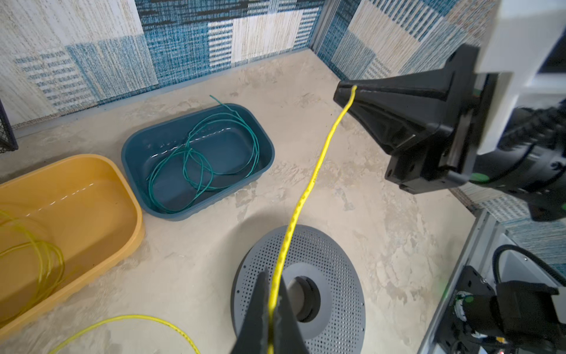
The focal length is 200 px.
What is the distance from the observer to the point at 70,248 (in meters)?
0.30

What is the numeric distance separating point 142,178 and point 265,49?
51.2cm

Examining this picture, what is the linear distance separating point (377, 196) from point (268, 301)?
49.5cm

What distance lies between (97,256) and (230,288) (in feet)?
0.68

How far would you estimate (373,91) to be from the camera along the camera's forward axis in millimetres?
164

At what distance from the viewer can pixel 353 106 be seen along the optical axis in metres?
0.18

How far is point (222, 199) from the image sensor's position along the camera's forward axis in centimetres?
39.1

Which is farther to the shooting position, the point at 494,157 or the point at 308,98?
the point at 308,98

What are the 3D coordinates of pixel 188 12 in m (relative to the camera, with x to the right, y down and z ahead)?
(-0.177, -0.315, 0.421)

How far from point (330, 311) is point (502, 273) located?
0.51m

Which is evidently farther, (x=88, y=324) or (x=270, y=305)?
(x=88, y=324)

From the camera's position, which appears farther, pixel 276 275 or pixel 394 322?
pixel 394 322

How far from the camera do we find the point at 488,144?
125mm

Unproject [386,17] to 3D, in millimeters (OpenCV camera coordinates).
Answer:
(325, -402, 556)

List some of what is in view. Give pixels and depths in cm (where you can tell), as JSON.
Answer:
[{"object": "teal cable", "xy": [202, 153]}, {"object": "blue tub", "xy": [185, 213], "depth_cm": 29.9}, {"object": "yellow cable", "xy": [315, 171]}]

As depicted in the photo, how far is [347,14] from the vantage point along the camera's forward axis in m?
0.63

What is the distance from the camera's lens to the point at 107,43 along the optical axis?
37.3 centimetres

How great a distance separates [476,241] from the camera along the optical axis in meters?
0.51
